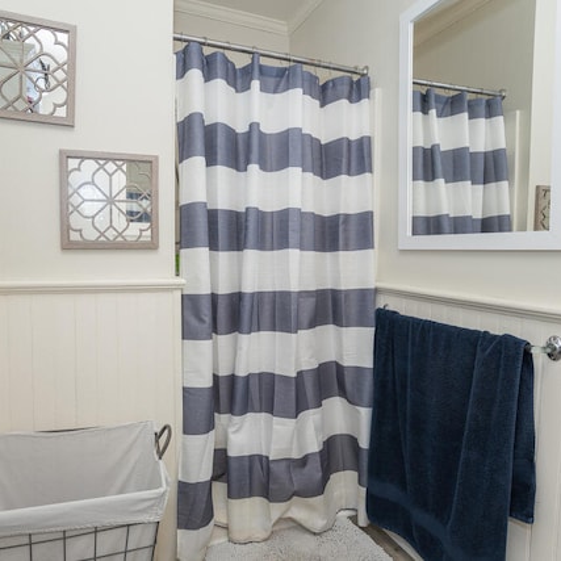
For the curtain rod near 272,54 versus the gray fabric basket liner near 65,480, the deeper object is the curtain rod.
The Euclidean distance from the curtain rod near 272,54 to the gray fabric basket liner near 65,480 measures 1452 mm.
